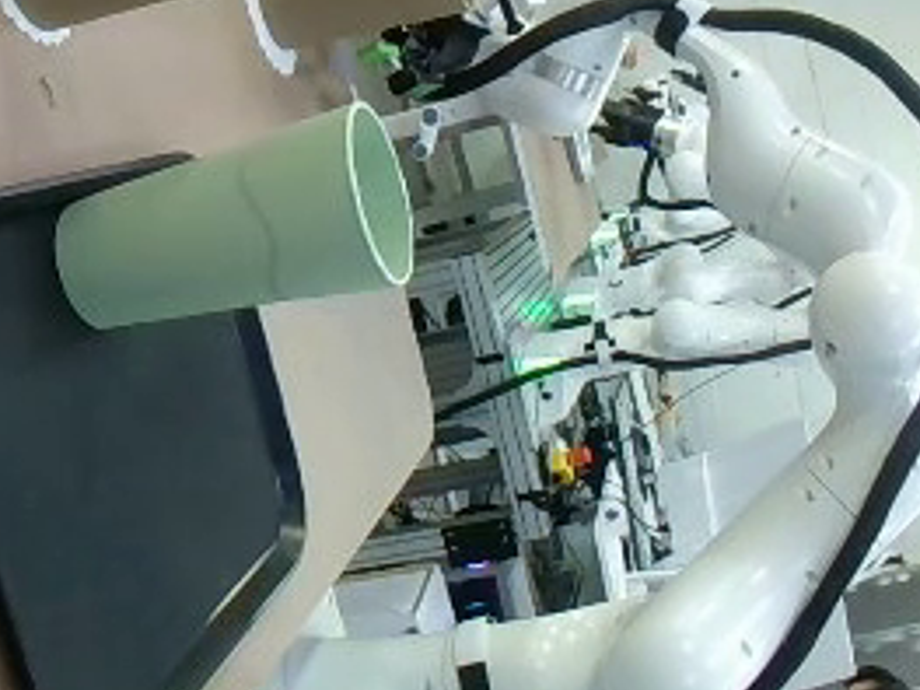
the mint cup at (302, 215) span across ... 2.7 inches
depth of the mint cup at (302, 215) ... 21.6 inches
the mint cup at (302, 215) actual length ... 6.8 inches
